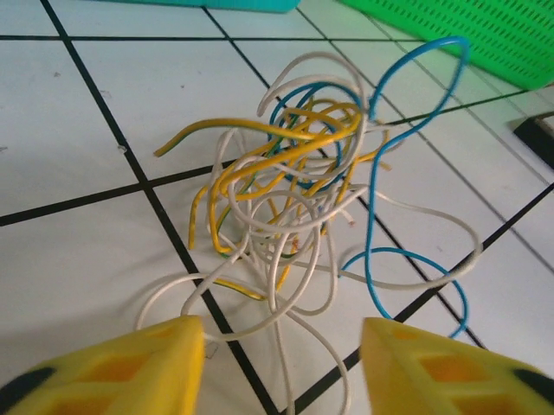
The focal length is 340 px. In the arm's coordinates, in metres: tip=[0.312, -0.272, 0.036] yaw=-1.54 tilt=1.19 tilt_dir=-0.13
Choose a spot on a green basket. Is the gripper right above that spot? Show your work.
Green basket: at (508, 32)
Where the gripper would land: (247, 362)
Offset right in the picture ≈ 0.237 m
Offset up in the picture ≈ 0.328 m
Picture right, in the arm's axes = (cos(yaw), sin(yaw)) = (cos(-1.54), sin(-1.54)) = (0.031, -1.000)
Picture up, in the arm's axes = (-sin(yaw), cos(yaw)) = (1.000, 0.031)
Move = offset right × picture right + offset up × picture up = 0.237 × (0.031, -1.000) + 0.328 × (1.000, 0.031) = (0.335, -0.227) m
New position = tip + move = (0.312, -0.272) + (0.335, -0.227) = (0.647, -0.499) m
Length of the move = √(0.335² + (-0.227)²) = 0.405 m
Lined up (within 0.02 m)? 0.405 ≥ 0.02, so no
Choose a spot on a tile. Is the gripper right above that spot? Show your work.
Tile: at (87, 17)
Where the gripper would land: (247, 362)
Offset right in the picture ≈ -0.107 m
Offset up in the picture ≈ 0.168 m
Picture right, in the arm's axes = (cos(yaw), sin(yaw)) = (cos(-1.54), sin(-1.54)) = (0.031, -1.000)
Picture up, in the arm's axes = (-sin(yaw), cos(yaw)) = (1.000, 0.031)
Move = offset right × picture right + offset up × picture up = -0.107 × (0.031, -1.000) + 0.168 × (1.000, 0.031) = (0.165, 0.112) m
New position = tip + move = (0.312, -0.272) + (0.165, 0.112) = (0.477, -0.160) m
Length of the move = √(0.165² + 0.112²) = 0.199 m
Lined up (within 0.02 m)? 0.199 ≥ 0.02, so no
